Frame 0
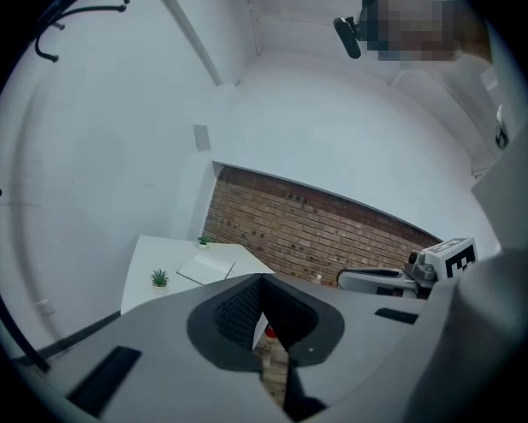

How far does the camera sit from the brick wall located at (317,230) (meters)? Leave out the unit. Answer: 1.085
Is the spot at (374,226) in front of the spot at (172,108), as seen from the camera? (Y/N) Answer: N
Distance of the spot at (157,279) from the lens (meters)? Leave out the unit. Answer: 0.348
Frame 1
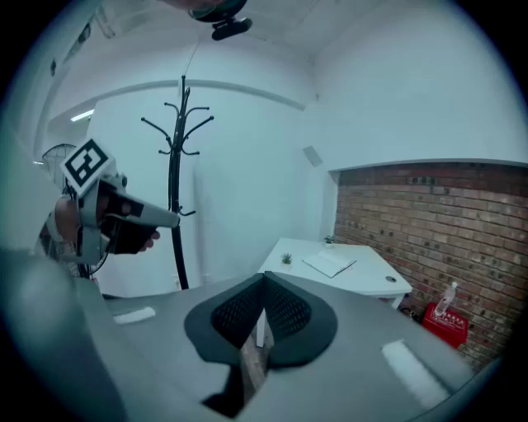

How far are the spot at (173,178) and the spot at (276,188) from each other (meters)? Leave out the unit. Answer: 0.834
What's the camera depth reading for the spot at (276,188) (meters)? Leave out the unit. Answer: 1.142
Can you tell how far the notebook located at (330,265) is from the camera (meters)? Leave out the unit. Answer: 0.628
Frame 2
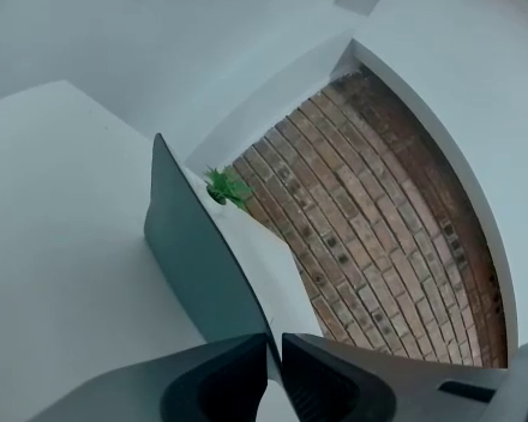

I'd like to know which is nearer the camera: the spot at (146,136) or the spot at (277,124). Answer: spot at (146,136)
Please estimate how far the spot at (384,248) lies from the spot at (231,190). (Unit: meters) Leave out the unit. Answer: 0.574
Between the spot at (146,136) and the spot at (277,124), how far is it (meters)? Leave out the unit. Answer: 0.484
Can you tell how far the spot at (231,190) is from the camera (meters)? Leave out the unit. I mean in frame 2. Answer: 0.348
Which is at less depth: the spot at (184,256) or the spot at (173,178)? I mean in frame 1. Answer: spot at (173,178)
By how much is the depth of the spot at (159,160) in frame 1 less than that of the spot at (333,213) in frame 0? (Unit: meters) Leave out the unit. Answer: 0.322
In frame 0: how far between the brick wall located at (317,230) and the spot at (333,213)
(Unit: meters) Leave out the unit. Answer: 0.209
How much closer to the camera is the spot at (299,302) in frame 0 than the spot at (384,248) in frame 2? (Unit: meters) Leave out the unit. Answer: 0.503
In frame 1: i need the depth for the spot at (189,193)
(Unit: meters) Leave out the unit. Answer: 0.882
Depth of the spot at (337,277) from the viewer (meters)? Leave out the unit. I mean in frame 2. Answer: 0.617
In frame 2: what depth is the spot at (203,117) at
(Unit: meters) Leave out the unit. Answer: 0.589
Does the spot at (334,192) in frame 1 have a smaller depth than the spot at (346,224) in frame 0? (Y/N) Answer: N
